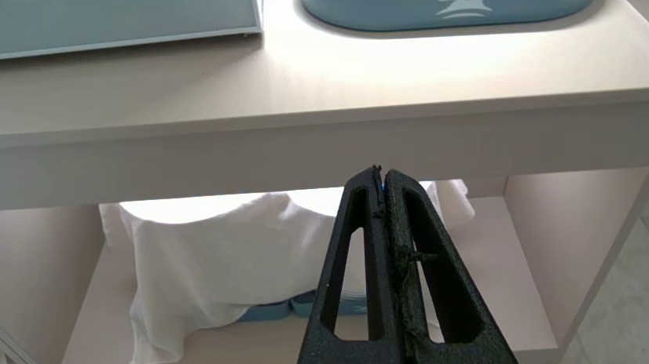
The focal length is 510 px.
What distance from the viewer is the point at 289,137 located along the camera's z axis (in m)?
0.47

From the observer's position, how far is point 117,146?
1.556 ft

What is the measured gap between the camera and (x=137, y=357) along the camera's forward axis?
827 mm

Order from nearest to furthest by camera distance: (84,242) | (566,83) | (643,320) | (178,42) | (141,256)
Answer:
(566,83) → (178,42) → (141,256) → (84,242) → (643,320)

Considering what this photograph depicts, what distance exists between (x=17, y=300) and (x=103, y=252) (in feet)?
0.81

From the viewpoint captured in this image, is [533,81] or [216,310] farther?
[216,310]

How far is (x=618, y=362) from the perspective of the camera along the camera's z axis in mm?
1157

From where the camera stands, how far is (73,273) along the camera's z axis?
0.90 m

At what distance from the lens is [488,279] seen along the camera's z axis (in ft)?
2.90

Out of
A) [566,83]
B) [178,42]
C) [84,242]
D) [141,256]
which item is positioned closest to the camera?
[566,83]

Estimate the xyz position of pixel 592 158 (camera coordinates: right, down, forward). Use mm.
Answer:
(270, -24, 504)

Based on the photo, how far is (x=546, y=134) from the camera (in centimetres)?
47.8

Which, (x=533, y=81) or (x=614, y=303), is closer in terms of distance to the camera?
(x=533, y=81)

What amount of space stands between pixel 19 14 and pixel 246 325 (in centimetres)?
55.4

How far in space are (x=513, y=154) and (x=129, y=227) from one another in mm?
558

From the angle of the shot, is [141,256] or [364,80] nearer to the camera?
[364,80]

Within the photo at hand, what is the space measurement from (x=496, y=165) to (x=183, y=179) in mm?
311

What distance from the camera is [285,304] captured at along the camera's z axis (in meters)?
0.83

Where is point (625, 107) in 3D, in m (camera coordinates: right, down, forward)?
(0.274, -0.068, 0.459)

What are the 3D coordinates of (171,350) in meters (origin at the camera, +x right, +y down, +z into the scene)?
(-0.248, 0.274, 0.817)

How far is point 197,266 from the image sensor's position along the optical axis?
757 millimetres

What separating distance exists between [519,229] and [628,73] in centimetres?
52.3

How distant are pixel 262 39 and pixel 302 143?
14.1 centimetres
